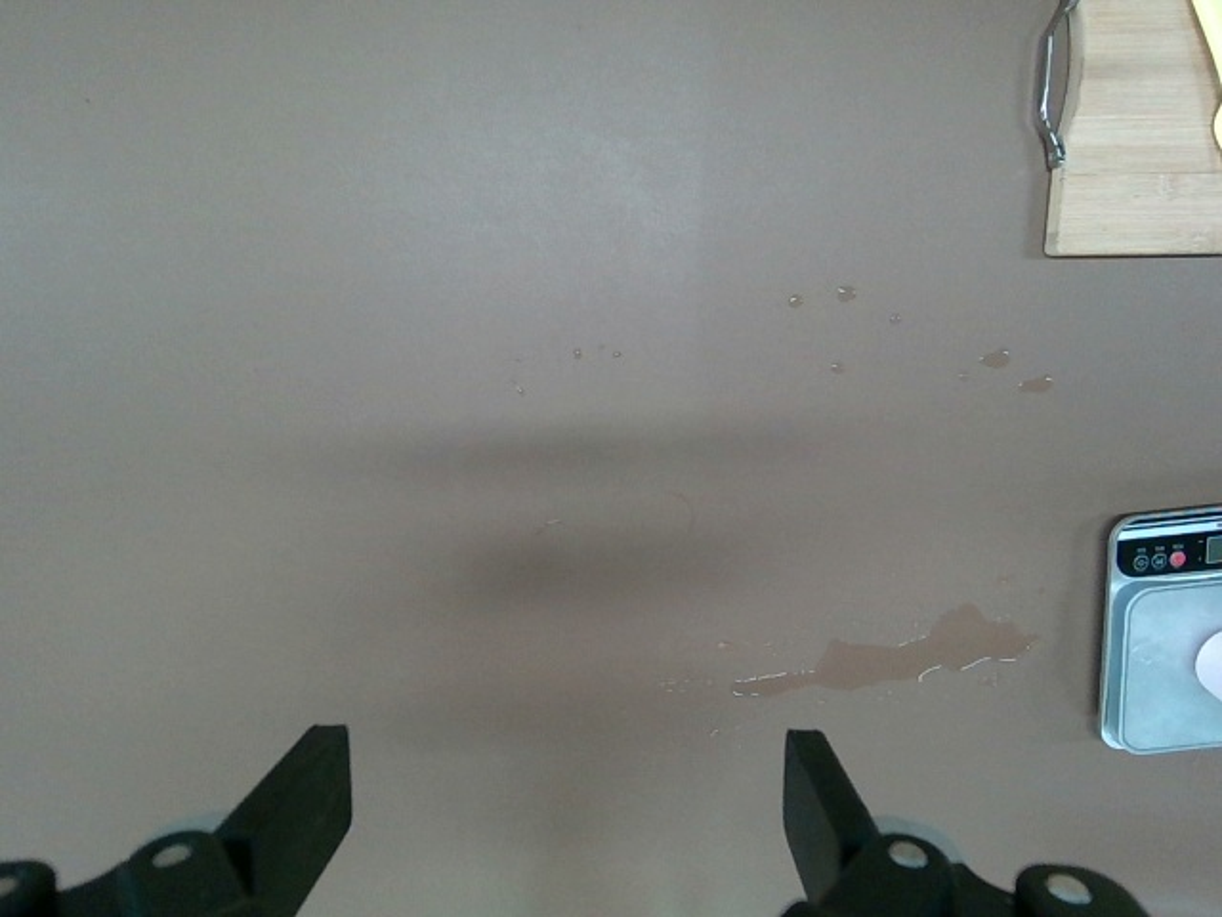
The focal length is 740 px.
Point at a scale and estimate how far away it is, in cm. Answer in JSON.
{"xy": [1159, 679], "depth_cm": 57.9}
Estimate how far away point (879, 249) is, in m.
0.53
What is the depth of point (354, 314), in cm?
52.2
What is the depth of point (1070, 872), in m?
0.10
